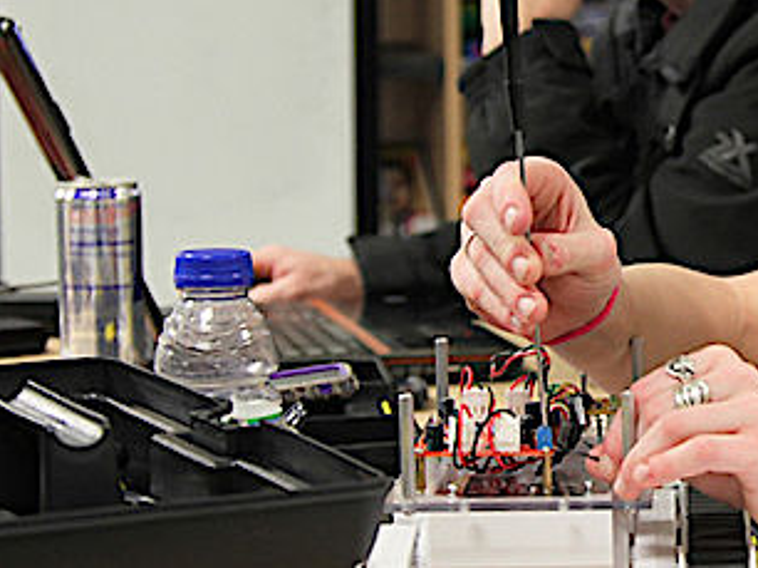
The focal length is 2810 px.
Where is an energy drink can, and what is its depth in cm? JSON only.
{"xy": [102, 271], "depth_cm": 225.7}
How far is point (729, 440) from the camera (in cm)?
187.1
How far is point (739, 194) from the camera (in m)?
2.925
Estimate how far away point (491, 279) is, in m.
2.153
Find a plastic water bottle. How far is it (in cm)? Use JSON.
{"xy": [216, 328], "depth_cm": 225.9}
